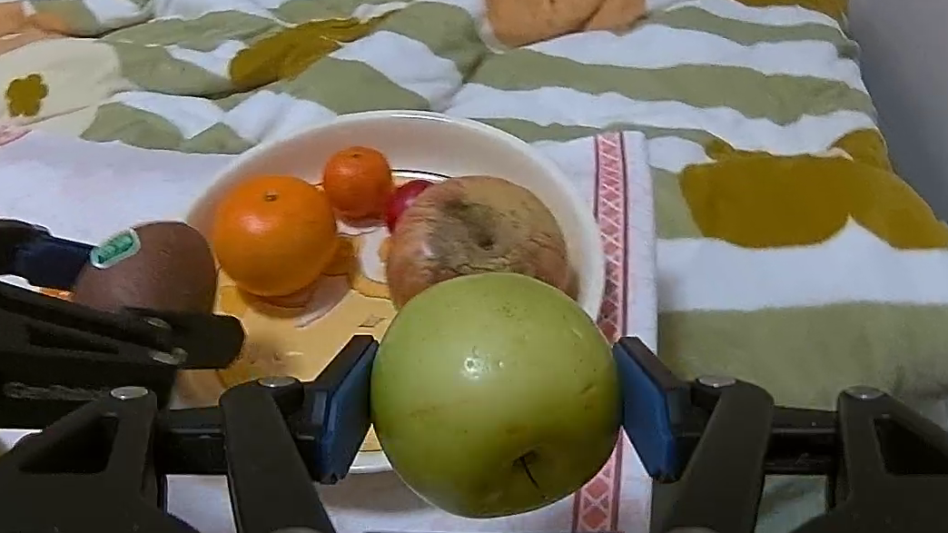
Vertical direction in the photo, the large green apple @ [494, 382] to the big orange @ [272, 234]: up.
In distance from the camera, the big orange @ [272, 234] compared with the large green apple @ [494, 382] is farther.
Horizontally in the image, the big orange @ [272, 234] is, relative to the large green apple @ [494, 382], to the left.
